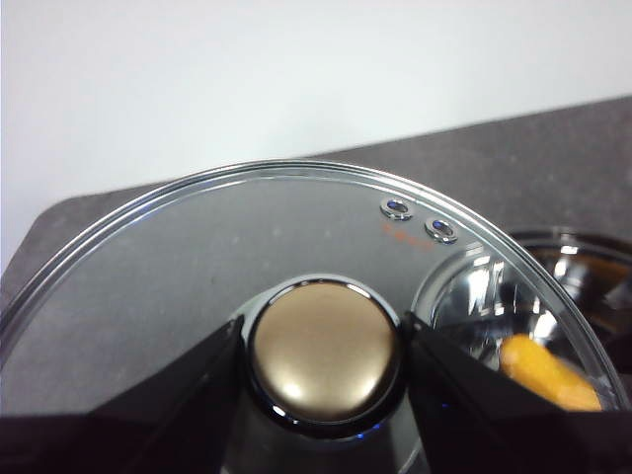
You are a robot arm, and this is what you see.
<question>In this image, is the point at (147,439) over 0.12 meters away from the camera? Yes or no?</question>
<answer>no</answer>
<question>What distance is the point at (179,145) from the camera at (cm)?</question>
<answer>~81.0 centimeters</answer>
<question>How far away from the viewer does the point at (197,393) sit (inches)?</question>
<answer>~3.6 inches</answer>
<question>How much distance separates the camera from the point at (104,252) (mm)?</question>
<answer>~191 millimeters</answer>
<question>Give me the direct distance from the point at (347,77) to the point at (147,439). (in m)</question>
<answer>~0.757 meters</answer>
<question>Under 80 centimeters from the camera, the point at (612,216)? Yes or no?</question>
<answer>yes</answer>
